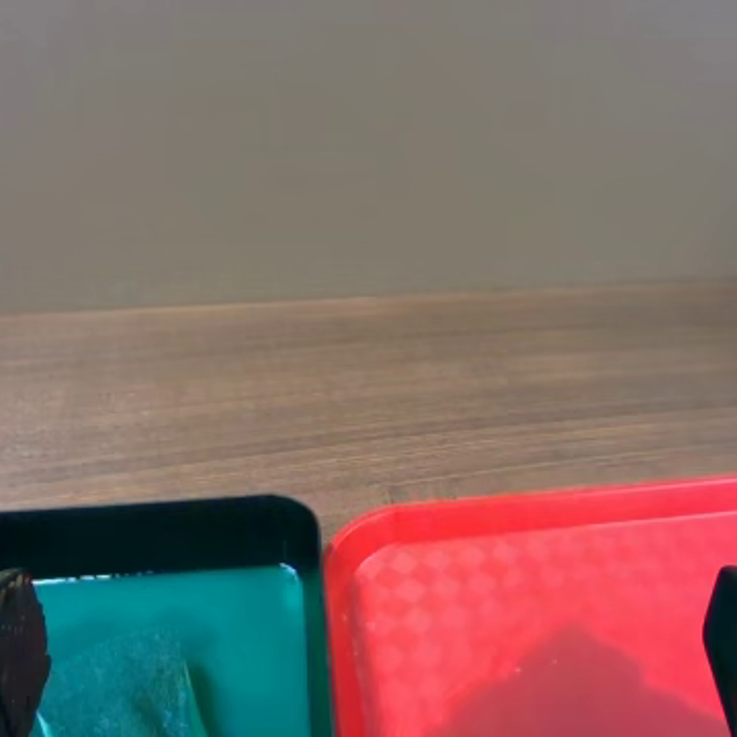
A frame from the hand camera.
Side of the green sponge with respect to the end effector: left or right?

left

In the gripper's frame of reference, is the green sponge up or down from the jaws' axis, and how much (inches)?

down by 6.3 inches

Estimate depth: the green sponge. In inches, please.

about 10.3 inches

